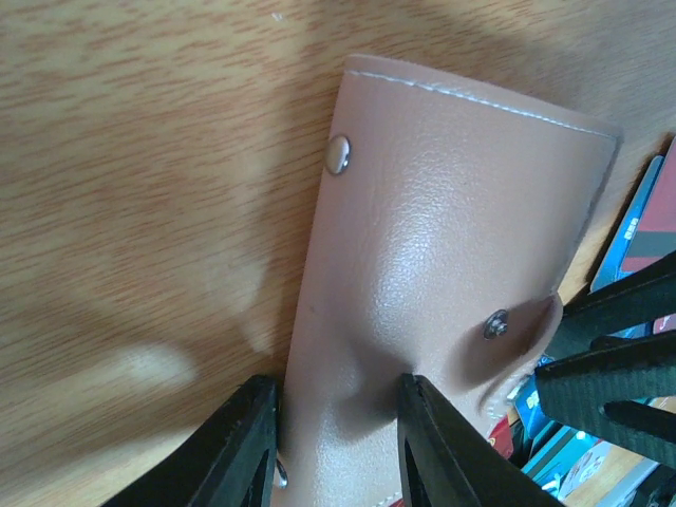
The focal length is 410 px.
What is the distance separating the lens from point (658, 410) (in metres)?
0.102

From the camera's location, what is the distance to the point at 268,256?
83 mm

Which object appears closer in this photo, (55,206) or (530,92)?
(55,206)

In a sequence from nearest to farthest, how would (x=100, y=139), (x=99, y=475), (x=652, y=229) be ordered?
(x=100, y=139) < (x=99, y=475) < (x=652, y=229)

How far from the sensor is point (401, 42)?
0.259 ft

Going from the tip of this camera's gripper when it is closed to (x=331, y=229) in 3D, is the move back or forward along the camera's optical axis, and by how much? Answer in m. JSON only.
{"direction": "back", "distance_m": 0.021}

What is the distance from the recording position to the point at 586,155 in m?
0.094

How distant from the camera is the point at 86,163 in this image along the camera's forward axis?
60mm

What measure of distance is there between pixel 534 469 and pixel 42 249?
0.219 meters

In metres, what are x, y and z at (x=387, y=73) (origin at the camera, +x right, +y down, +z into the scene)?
(0.008, -0.028, 0.064)

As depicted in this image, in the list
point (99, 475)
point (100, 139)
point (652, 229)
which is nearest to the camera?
point (100, 139)

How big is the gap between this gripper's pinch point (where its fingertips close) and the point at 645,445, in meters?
0.076

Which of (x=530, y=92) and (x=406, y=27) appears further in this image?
(x=530, y=92)

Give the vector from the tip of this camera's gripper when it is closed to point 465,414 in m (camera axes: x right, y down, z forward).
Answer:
(0.036, 0.012, 0.020)

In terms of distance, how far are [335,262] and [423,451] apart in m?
0.037

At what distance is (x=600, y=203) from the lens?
0.464 feet

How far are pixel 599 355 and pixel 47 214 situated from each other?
11.8 centimetres

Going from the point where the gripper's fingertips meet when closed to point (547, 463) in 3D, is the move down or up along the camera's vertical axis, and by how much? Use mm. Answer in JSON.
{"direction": "down", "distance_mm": 69}

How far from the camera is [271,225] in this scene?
8.0cm

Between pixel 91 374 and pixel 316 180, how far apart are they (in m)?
0.055

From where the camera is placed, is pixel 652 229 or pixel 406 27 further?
pixel 652 229

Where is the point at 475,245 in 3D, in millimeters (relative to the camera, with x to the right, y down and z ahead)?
(29, -1, 86)

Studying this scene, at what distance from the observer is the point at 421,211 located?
7.4 cm

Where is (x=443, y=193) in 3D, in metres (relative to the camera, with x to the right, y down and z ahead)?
(0.019, -0.010, 0.074)

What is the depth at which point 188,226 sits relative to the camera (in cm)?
7.2

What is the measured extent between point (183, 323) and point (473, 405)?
8.3cm
